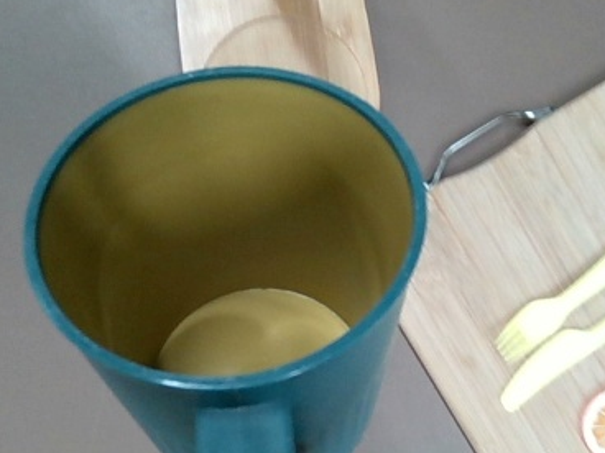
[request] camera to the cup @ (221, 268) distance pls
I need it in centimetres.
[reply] 20.5 cm
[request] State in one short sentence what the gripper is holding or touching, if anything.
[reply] No gripper fingers are visible, and nothing can be seen being held.
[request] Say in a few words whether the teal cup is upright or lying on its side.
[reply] Upright, open end up
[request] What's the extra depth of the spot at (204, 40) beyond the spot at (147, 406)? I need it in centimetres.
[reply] 34.3 cm
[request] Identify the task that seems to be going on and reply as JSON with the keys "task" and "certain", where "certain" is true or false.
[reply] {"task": "possibly approaching or inspecting a cup from above", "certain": false}
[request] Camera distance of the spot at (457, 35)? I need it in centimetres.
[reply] 48.3 cm
